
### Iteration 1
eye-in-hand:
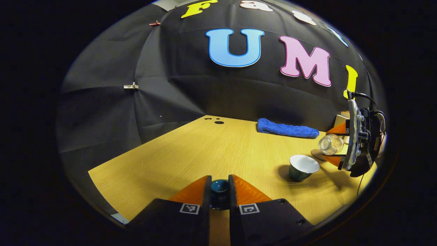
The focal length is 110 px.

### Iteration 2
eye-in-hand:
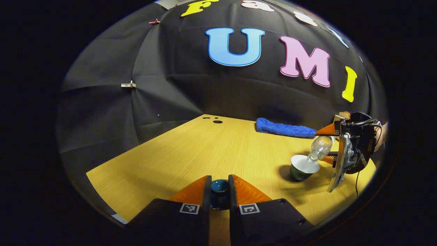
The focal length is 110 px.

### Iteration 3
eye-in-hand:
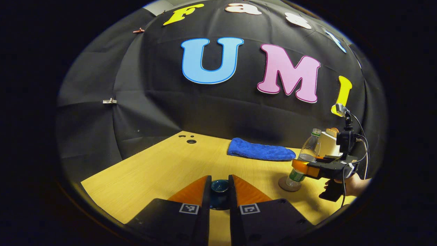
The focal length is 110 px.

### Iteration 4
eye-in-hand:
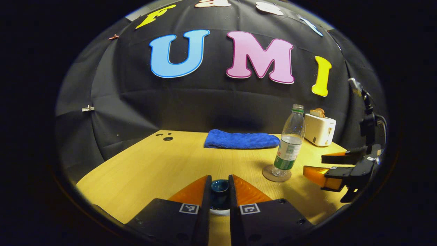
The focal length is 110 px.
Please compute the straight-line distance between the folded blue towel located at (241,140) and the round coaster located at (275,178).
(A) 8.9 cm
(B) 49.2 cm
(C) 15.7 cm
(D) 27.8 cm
(D)

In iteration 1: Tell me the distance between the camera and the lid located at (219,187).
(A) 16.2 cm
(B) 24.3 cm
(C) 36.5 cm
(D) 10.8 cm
(D)

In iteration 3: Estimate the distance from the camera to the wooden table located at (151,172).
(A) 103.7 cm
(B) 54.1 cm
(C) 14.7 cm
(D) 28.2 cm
(D)

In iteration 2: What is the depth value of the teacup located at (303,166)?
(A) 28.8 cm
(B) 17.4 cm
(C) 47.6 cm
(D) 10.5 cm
(B)

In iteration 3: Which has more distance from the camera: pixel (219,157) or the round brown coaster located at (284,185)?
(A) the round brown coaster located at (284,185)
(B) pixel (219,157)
(B)

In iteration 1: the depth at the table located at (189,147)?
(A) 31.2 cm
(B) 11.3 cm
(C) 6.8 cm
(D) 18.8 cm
(A)

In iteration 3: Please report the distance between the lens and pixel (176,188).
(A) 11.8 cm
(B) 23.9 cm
(B)

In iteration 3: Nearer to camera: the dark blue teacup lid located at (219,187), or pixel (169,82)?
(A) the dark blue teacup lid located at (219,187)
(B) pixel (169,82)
(A)

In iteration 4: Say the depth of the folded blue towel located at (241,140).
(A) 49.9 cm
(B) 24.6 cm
(A)

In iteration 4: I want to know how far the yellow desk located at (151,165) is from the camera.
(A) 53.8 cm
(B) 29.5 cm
(B)

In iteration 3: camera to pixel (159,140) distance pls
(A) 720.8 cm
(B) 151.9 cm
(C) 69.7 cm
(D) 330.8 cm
(C)

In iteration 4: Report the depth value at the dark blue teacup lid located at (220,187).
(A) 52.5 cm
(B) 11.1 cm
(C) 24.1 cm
(B)

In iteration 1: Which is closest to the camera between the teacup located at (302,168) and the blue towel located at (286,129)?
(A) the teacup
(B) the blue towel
(A)

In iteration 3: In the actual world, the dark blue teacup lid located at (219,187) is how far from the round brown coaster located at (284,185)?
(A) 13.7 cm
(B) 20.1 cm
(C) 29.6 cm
(C)

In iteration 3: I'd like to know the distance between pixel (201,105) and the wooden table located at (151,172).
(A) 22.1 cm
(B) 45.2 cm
(B)

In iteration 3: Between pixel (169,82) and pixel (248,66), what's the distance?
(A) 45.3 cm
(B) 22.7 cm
(A)

